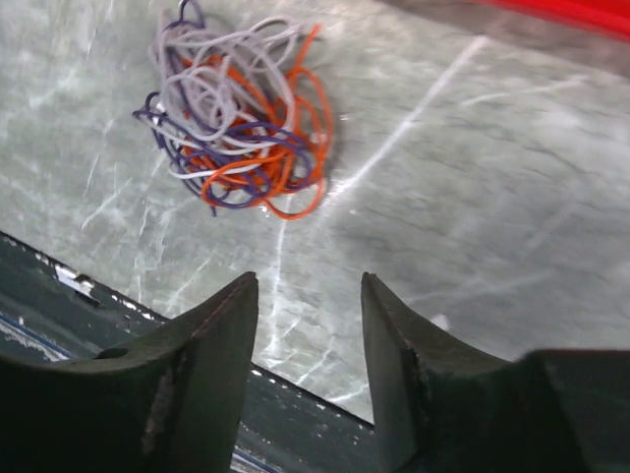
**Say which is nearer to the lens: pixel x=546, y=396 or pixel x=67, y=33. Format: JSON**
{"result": "pixel x=546, y=396"}

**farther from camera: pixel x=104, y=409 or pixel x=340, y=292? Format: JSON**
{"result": "pixel x=340, y=292"}

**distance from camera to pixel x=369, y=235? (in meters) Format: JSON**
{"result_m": 0.193}

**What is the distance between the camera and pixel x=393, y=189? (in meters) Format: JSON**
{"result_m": 0.184}

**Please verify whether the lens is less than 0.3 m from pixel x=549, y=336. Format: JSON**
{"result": true}

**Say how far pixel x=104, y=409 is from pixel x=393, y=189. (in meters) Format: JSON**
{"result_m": 0.153}

